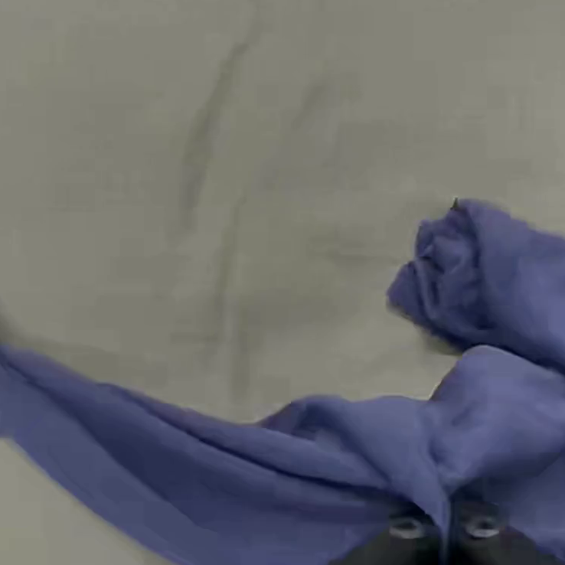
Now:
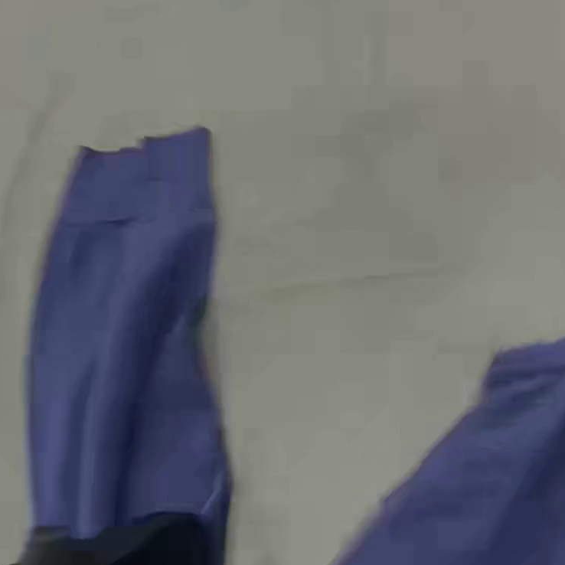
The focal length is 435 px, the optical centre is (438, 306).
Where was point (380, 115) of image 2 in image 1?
[513, 181]
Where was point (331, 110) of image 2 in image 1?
[485, 165]
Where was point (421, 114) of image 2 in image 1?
[536, 190]
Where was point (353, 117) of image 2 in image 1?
[497, 175]
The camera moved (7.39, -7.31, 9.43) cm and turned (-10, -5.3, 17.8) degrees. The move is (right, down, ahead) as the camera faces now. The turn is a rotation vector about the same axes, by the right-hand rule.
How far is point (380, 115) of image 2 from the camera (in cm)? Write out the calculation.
Same point in image 1: (513, 181)
Lens distortion: too large to triangulate
Depth by eye ~ 20.1 cm
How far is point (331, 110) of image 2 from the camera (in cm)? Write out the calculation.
Same point in image 1: (485, 165)
Lens distortion: too large to triangulate
Depth by eye ~ 19.9 cm
